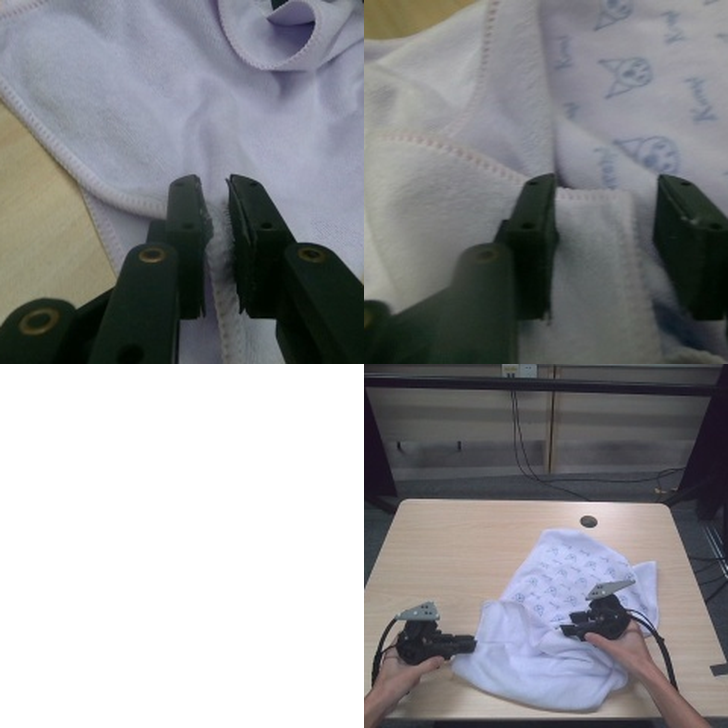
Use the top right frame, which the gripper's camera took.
Operator: Determine whether the towel at (x=712, y=91) is positioned at a distance of less than 10 in from the camera. Return a boolean.
Robot: true
Operator: Compare the depth of point (x=419, y=269) and point (x=717, y=303). Which is farther?
Robot: point (x=419, y=269)
Operator: Where along the depth axis is point (x=408, y=184), counting from the camera (inches)?
Robot: about 4.7 in
Operator: I want to know how far the towel at (x=712, y=91) is from point (x=419, y=269). Measure in inches.
Robot: about 5.6 in
